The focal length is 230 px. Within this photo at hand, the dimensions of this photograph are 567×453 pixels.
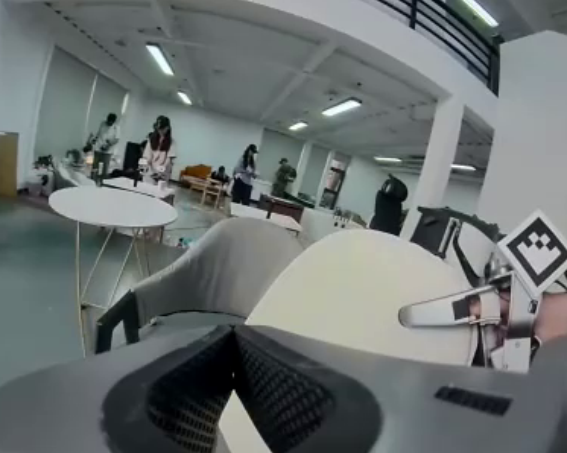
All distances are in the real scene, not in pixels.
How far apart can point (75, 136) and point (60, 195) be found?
14.188 ft

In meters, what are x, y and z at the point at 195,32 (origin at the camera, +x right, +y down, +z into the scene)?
(-1.077, -2.691, 2.397)

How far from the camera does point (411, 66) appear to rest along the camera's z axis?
6.359 ft

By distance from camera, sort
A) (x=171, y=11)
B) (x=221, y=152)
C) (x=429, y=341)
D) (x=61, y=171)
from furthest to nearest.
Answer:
(x=221, y=152) > (x=61, y=171) > (x=171, y=11) > (x=429, y=341)

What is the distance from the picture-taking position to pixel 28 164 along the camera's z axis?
81.34 inches

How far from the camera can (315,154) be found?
5.087 metres

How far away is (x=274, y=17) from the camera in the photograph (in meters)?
1.667

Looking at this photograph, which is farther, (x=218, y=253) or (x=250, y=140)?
(x=250, y=140)

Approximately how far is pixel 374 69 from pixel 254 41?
1616 mm

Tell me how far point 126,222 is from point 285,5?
2189mm

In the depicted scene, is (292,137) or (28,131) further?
(292,137)

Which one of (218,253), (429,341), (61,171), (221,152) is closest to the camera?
(429,341)

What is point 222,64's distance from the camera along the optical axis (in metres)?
3.390

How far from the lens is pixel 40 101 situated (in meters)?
1.907

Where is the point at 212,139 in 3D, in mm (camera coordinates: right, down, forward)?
(-1537, -1964, 4713)

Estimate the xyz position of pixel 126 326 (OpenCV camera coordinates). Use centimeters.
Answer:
(-29.8, 20.5, 36.6)

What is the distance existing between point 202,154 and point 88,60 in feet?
9.994

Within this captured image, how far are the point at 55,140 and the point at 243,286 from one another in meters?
4.546

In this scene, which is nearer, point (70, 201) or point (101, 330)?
point (101, 330)

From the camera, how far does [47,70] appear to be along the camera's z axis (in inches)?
72.56

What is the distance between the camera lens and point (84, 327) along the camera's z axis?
30.67 inches

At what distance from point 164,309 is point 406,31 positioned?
2.959 metres

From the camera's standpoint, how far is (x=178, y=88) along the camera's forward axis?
13.788ft
